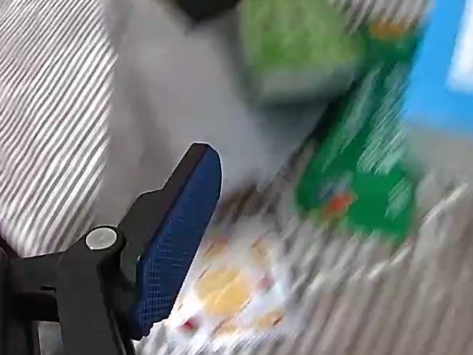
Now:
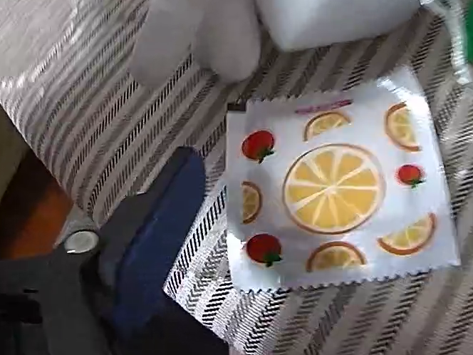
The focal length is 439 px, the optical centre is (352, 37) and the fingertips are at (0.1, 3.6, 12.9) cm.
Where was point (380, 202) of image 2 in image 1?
[249, 300]
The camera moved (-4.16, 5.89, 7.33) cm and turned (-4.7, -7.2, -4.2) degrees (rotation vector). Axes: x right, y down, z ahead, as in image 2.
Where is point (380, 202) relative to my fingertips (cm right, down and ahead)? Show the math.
Match in image 1: (249, 300)
Lens distortion: too large to triangulate
Depth ≈ 12.0 cm
Right of the camera ≈ 0.8 cm
Down from the camera ≈ 4.8 cm
From the fingertips = (right, down, depth) − fingertips = (0.8, 4.8, 12.0) − (0.1, 3.6, 12.9) = (0.7, 1.2, -0.9) cm
Between the fingers? yes
